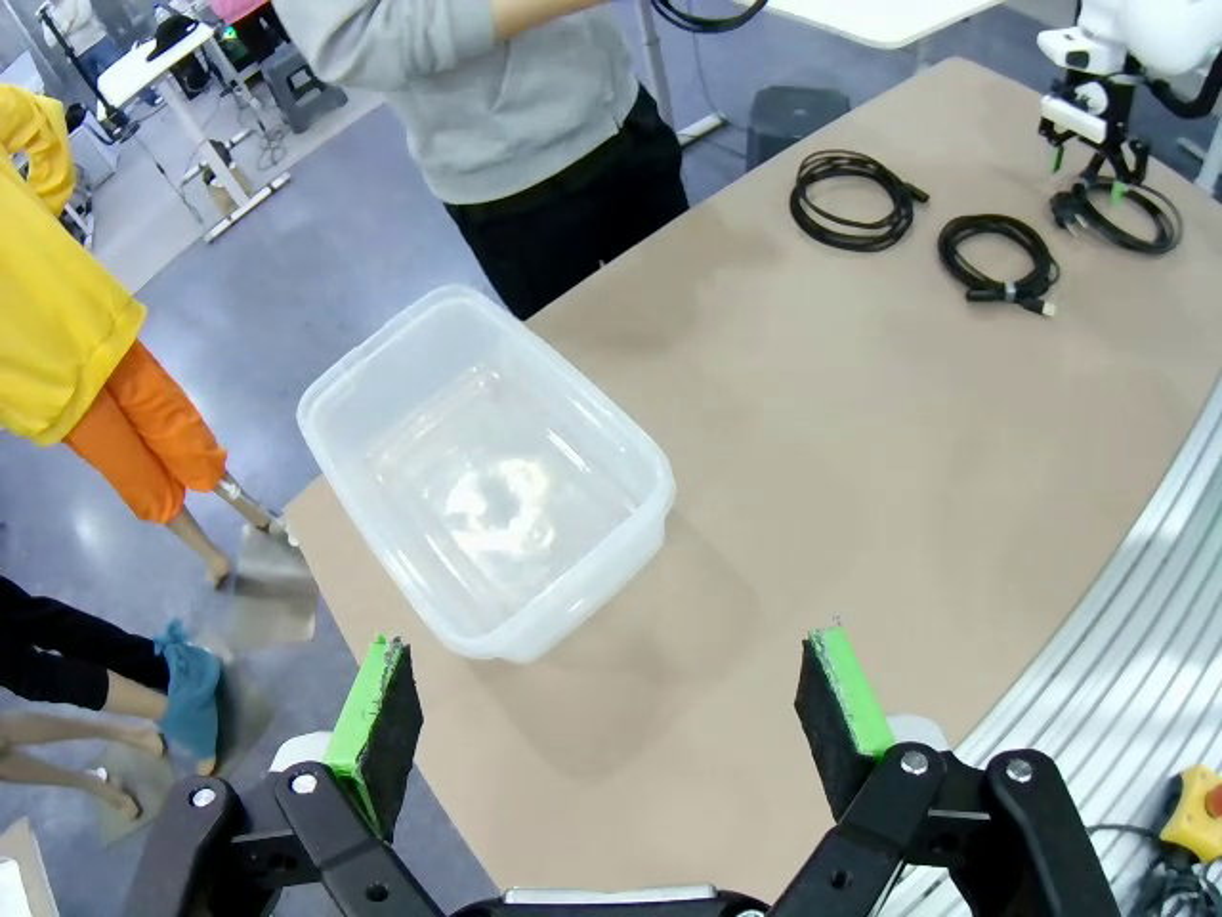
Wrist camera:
Can you estimate how wide the translucent white plastic bin actually is?
21.3 centimetres

distance camera the translucent white plastic bin
63.7 centimetres

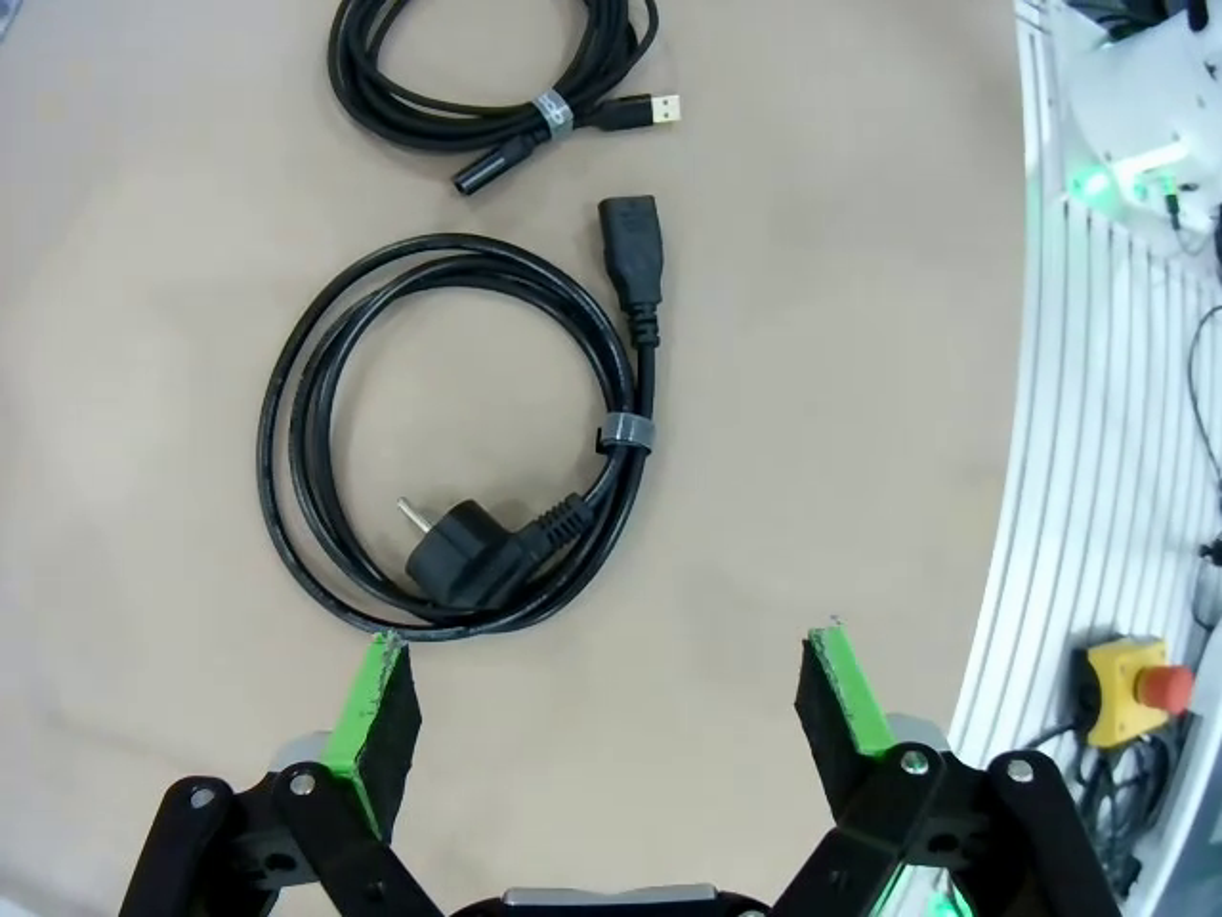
Can you estimate how wide the plug at pixel (634, 256) actually is?
2.0 centimetres

distance camera the plug at pixel (634, 256)
26.1 centimetres

